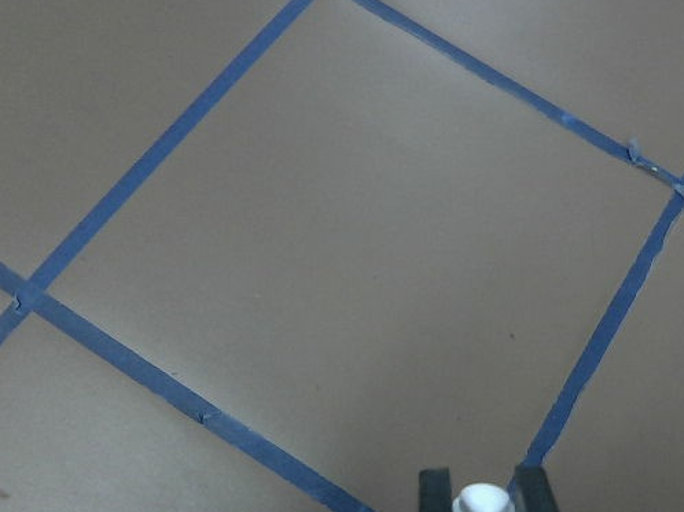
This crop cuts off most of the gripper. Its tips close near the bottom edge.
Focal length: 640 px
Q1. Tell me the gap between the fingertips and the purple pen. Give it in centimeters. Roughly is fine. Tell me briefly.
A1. roughly 2 centimeters

